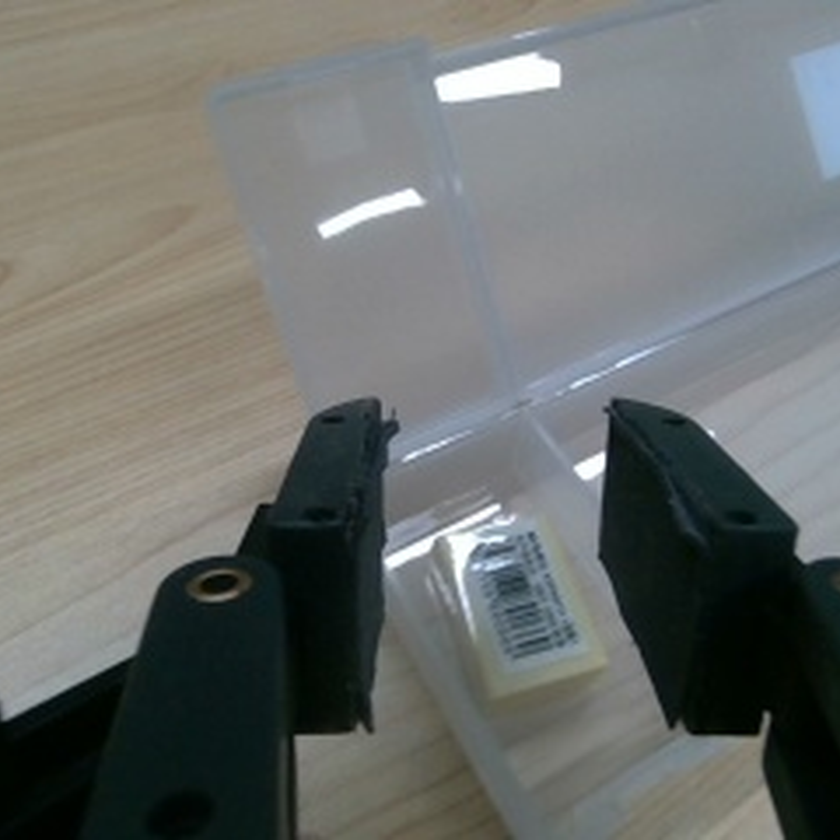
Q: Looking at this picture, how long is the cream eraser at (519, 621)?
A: around 3.4 cm
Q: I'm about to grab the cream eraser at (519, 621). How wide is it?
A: 2.4 cm wide.
